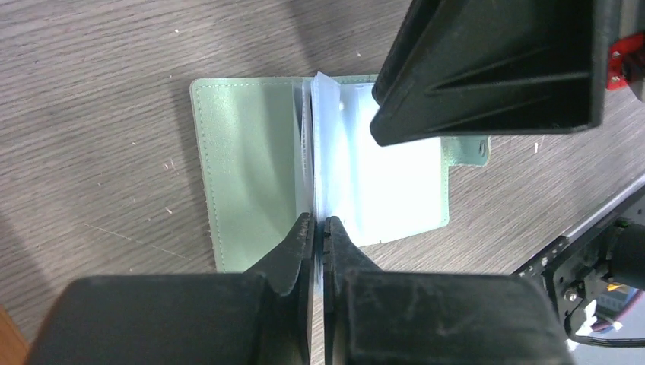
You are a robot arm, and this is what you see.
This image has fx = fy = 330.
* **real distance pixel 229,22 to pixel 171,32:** 2.8 cm.
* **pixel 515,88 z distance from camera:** 11.4 cm.
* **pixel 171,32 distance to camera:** 15.1 cm.
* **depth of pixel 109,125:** 14.6 cm.
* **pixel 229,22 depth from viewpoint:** 16.1 cm.
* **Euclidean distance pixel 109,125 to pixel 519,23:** 16.3 cm.
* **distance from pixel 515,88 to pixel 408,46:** 4.5 cm.
